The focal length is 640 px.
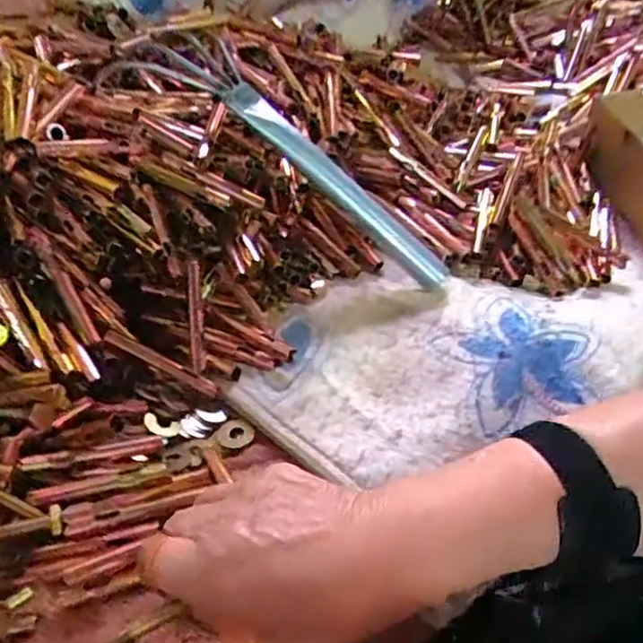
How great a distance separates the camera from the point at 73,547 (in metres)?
0.36

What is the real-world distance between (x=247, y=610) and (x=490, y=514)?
0.363 ft

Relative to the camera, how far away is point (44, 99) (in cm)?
46.6

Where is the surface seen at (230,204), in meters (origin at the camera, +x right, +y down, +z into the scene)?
(-0.068, -0.088, 0.486)

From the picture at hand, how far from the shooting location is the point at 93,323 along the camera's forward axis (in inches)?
17.43

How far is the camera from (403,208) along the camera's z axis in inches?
22.01

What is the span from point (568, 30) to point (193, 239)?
65.1 cm

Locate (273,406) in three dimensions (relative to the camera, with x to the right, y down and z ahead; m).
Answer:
(-0.032, 0.057, 0.430)

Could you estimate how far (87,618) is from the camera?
0.33 m

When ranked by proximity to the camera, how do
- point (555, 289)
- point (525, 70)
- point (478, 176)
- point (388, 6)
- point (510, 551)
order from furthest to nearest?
point (388, 6) → point (525, 70) → point (478, 176) → point (555, 289) → point (510, 551)

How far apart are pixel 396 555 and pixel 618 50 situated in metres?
0.73

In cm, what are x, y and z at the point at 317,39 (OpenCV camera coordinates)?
(-0.3, -26.2, 60.3)

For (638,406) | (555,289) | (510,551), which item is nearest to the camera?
(510,551)

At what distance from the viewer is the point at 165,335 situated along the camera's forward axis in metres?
0.48

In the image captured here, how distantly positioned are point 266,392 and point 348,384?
56mm

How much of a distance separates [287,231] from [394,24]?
2.077 ft

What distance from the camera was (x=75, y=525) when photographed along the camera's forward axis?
35.6cm

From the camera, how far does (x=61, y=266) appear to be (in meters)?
0.44

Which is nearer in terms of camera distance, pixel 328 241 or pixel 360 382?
pixel 360 382

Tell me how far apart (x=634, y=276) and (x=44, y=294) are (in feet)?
1.46

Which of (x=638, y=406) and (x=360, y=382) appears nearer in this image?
(x=638, y=406)

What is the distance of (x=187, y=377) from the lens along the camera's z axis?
1.434 ft
